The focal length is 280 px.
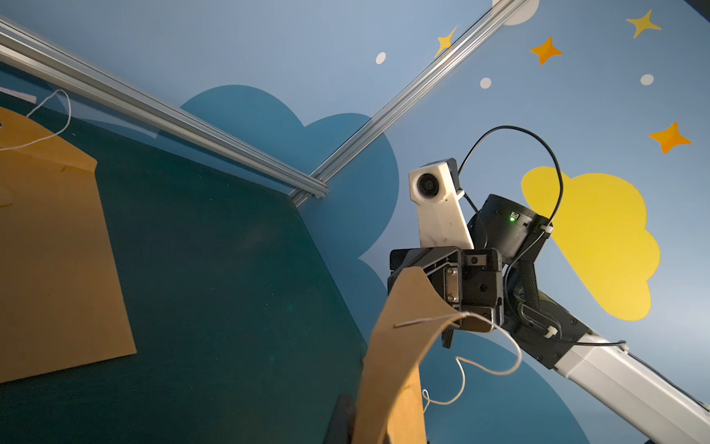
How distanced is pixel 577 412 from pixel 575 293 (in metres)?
0.232

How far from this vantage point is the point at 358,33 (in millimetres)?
538

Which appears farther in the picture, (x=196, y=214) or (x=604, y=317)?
(x=604, y=317)

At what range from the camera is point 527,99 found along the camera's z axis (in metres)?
0.650

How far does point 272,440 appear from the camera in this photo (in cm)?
34.3

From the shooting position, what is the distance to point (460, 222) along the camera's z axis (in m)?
0.246

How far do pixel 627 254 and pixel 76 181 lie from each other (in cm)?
91.2

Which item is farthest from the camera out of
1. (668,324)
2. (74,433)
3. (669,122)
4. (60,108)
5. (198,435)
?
(669,122)

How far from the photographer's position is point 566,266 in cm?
58.9

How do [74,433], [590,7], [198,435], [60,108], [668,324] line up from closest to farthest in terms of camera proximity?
1. [74,433]
2. [198,435]
3. [60,108]
4. [668,324]
5. [590,7]

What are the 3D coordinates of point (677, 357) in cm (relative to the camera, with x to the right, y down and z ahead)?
(61.1, 23.9, 50.8)

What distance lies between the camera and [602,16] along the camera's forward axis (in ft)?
2.012

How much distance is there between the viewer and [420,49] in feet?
2.127

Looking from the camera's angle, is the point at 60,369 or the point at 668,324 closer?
the point at 60,369

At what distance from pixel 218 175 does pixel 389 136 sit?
1.446 feet

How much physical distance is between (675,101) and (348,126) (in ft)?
2.195

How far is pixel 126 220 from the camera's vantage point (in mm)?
353

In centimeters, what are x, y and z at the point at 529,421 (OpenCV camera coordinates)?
(38.4, 40.9, 58.3)

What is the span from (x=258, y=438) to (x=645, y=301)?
731 millimetres

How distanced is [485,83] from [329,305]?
24.58 inches

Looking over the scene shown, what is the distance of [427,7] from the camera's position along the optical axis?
1.866 ft

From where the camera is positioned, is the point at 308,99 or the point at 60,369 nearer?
the point at 60,369

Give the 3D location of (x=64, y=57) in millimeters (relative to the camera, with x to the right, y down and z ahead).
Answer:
(-332, -176, 328)
